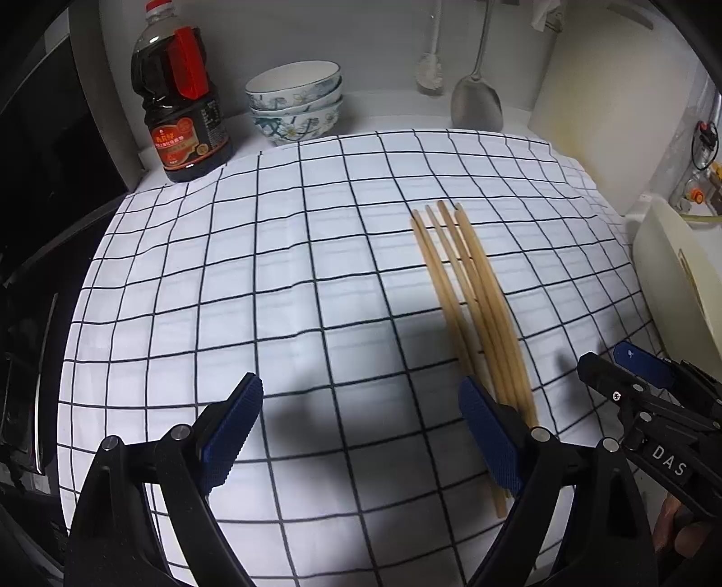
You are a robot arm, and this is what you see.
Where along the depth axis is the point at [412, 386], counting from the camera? 16.4cm
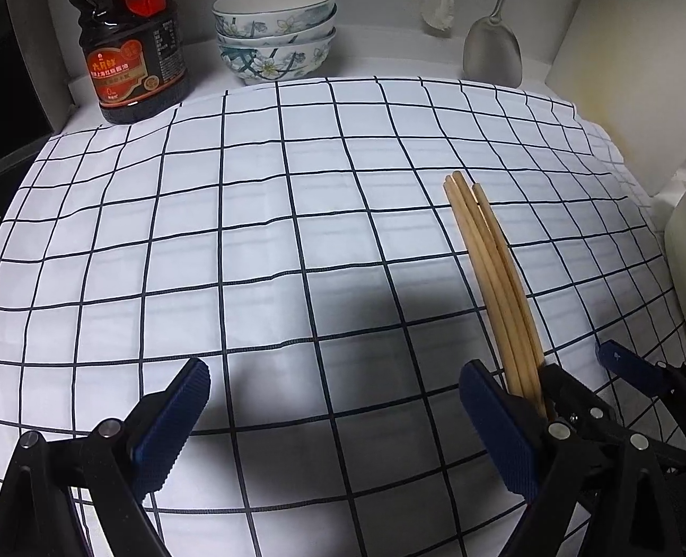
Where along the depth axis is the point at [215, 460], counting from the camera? 12.4cm
